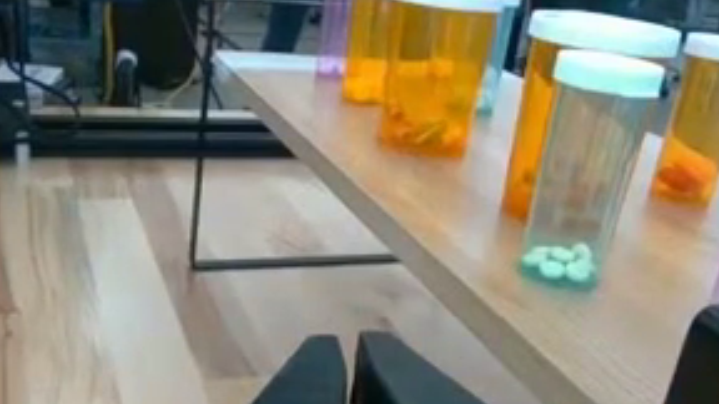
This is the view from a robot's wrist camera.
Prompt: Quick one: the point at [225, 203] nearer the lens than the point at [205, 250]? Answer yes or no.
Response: no

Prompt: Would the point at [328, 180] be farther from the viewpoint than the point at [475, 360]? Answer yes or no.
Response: no

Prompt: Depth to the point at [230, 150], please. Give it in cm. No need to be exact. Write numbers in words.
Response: seventy-eight centimetres

